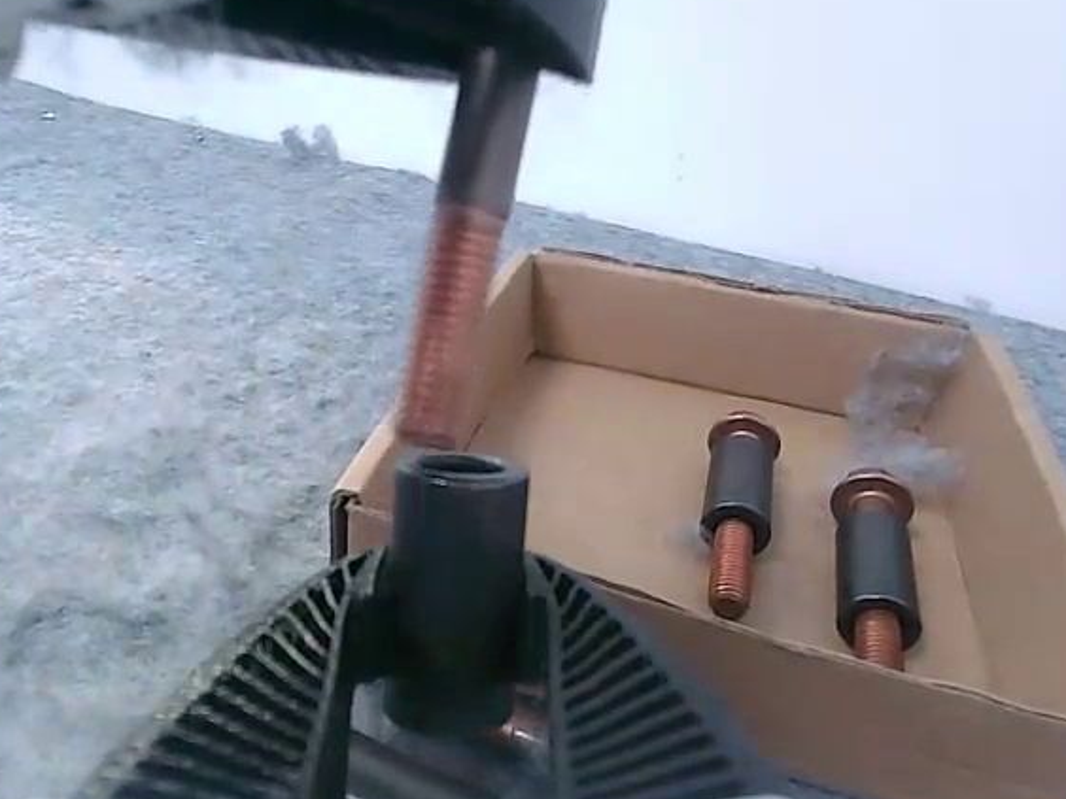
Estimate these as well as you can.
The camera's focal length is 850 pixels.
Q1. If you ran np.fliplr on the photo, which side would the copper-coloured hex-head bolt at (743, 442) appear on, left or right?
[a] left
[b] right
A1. a

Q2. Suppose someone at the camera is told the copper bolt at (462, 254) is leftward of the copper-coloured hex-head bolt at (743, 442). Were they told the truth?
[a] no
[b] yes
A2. b

